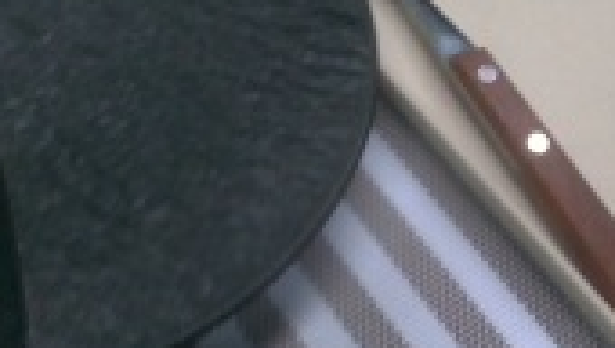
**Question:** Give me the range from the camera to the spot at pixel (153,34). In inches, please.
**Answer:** 9.3 in.

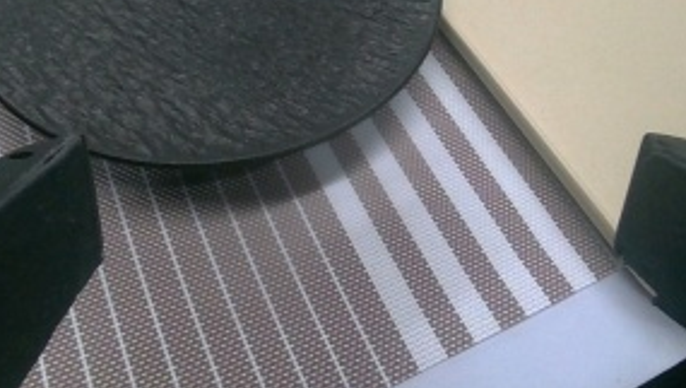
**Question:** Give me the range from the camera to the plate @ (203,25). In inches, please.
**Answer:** 9.2 in.

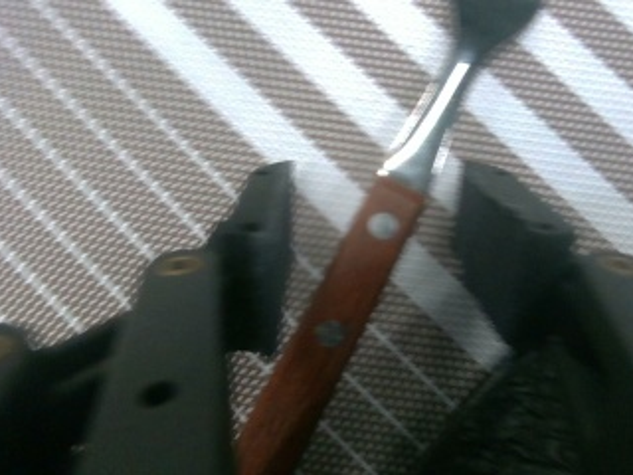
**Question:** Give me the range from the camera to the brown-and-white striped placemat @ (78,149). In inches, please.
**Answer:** 4.5 in.

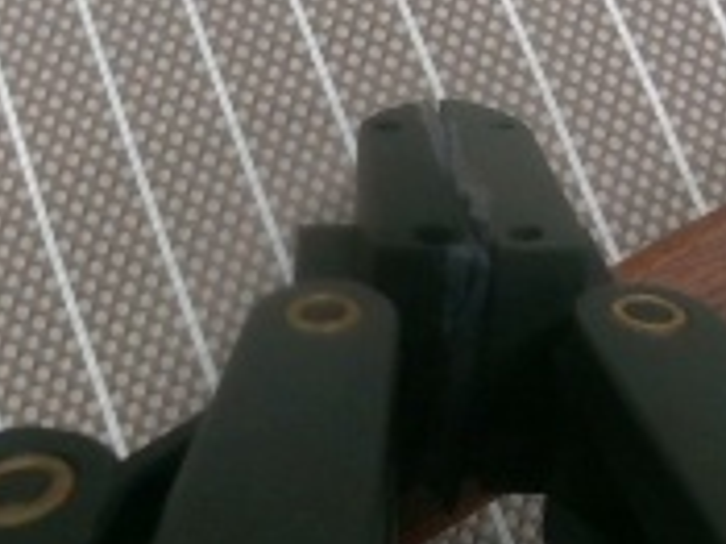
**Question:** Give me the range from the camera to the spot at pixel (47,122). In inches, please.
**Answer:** 4.3 in.

